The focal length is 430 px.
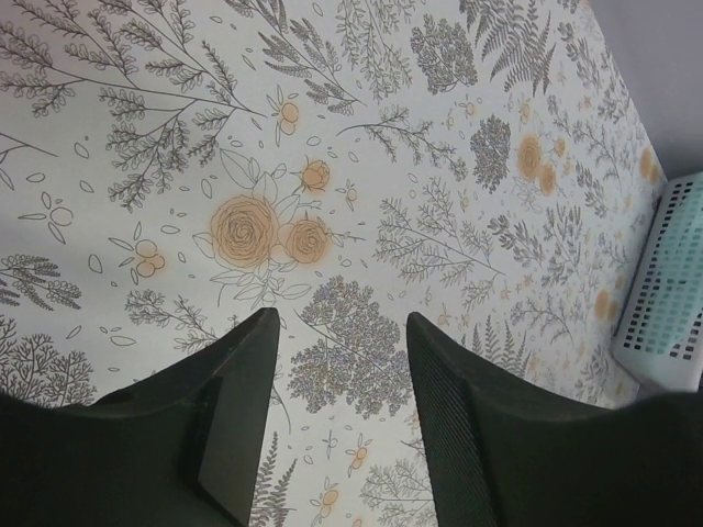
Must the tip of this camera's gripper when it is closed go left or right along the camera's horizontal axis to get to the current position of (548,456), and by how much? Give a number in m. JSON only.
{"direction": "right", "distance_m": 0.025}

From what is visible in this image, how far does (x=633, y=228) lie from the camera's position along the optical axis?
573 mm

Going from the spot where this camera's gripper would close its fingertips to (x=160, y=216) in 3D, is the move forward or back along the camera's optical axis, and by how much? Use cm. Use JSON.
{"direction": "forward", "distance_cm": 5.7}

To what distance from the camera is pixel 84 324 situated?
19.3 centimetres

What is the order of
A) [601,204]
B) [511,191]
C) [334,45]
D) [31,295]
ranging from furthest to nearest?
[601,204], [511,191], [334,45], [31,295]

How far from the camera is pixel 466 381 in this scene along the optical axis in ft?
0.277

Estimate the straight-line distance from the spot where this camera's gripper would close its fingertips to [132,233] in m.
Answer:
0.114

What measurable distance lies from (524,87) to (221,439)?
392mm

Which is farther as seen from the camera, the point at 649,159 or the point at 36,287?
the point at 649,159

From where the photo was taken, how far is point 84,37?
0.178m

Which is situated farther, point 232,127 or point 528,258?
point 528,258

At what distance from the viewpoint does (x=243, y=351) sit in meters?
0.103

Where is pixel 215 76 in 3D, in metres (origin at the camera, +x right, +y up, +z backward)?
(-0.063, 0.095, -0.213)

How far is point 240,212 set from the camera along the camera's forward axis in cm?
23.1

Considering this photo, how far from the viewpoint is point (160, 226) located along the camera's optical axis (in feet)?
0.679

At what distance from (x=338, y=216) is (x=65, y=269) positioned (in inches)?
5.89

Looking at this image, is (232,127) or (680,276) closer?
(232,127)

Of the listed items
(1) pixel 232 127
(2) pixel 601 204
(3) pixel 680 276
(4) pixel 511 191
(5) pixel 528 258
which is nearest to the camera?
(1) pixel 232 127

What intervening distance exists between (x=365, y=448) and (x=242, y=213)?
0.643 feet

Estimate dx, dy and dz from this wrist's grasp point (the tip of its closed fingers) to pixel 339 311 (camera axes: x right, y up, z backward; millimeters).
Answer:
(-1, -11, -133)

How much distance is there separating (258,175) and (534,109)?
28.5cm

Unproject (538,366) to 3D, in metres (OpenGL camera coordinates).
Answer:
(0.212, -0.107, -0.464)

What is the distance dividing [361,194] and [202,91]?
0.375ft

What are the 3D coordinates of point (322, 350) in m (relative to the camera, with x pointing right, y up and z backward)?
(-0.013, -0.054, -0.278)

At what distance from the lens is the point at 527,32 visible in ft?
1.202

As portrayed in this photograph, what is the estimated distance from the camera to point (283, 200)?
0.246 m

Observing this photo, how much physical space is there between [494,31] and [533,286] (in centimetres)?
23.7
